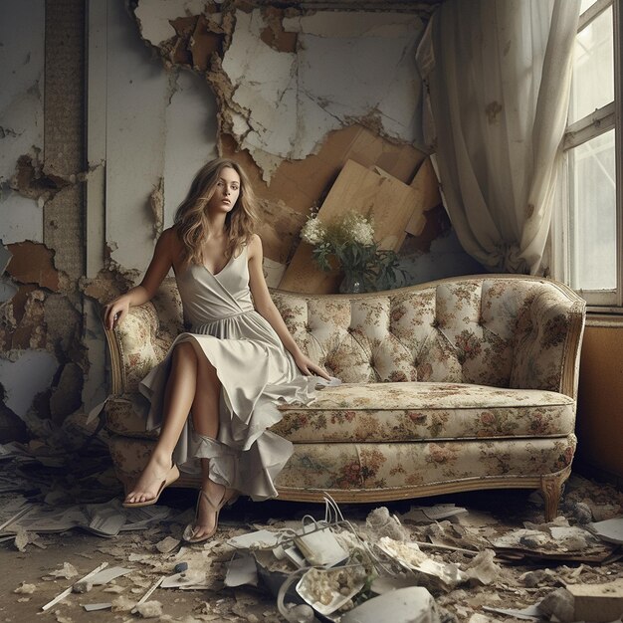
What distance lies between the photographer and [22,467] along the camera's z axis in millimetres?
3359

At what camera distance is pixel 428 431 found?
2438 mm

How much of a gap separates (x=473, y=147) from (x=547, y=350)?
148 centimetres

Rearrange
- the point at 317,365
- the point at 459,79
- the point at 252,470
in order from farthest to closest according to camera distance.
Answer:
the point at 459,79 → the point at 317,365 → the point at 252,470

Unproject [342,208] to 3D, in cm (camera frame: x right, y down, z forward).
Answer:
(19, -62, 386)

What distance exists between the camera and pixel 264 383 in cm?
242

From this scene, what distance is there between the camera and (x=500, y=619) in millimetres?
1706

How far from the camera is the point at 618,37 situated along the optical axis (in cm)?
287

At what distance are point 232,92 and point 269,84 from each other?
0.23 m

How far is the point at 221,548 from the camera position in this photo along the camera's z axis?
2223 millimetres

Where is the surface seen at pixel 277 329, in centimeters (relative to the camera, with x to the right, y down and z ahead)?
(-16, 8, 293)

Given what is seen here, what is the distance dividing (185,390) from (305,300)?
112cm

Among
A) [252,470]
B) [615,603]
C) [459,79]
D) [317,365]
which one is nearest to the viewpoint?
[615,603]

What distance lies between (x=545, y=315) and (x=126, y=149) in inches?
101

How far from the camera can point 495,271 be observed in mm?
3811

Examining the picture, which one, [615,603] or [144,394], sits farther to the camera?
[144,394]

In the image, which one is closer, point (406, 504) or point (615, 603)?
point (615, 603)

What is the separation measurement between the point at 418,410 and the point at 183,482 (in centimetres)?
96

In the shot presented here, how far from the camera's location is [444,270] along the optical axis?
3980mm

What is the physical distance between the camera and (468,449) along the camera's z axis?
2.46 metres

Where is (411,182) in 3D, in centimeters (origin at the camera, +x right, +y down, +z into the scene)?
(62, -79, 395)

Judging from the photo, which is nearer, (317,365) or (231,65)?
(317,365)

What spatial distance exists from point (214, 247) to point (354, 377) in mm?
914
